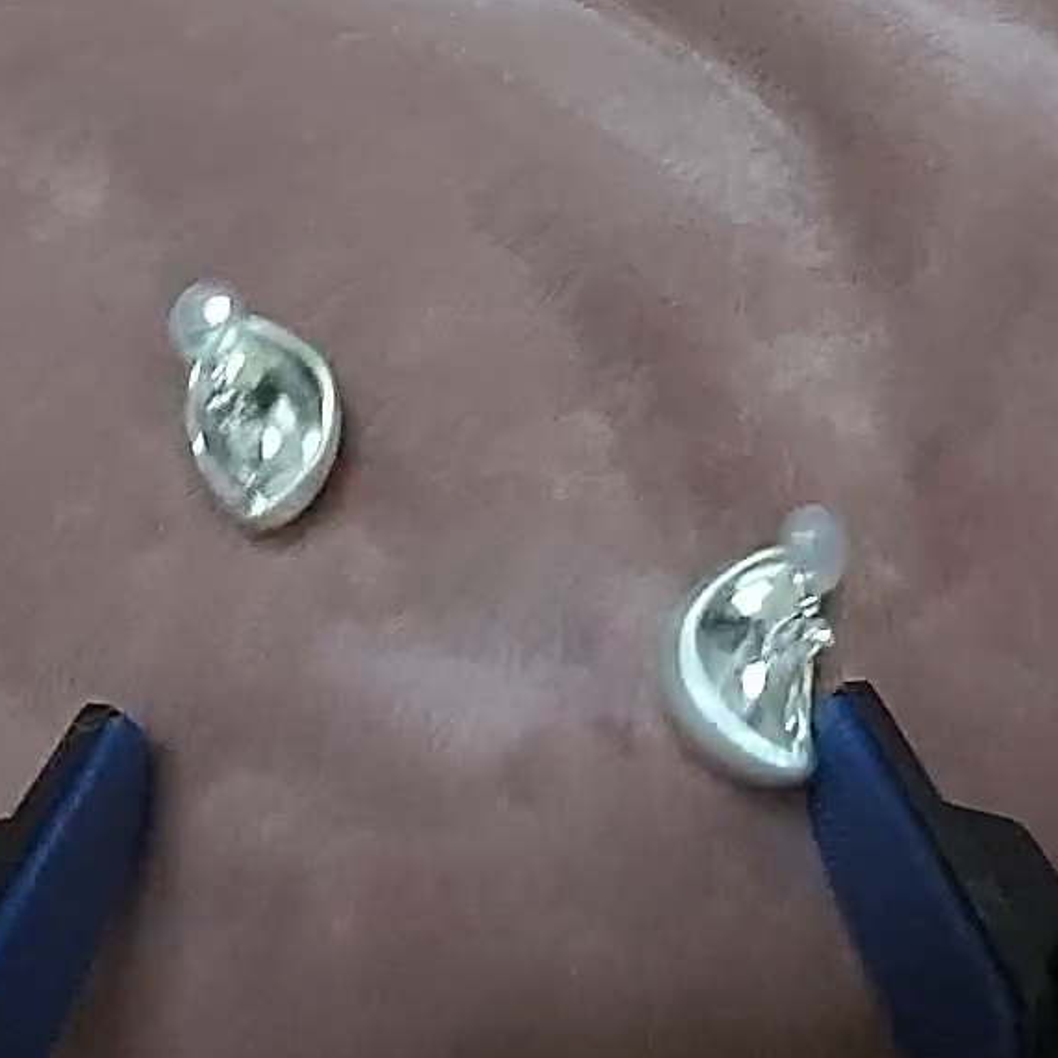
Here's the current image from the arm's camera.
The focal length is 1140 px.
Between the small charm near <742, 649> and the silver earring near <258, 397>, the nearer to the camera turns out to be the small charm.
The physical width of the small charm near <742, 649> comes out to 1.6 cm.
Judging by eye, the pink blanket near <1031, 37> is 14.5 cm from the camera.
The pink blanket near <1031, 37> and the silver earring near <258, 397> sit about 11.8 cm from each other.
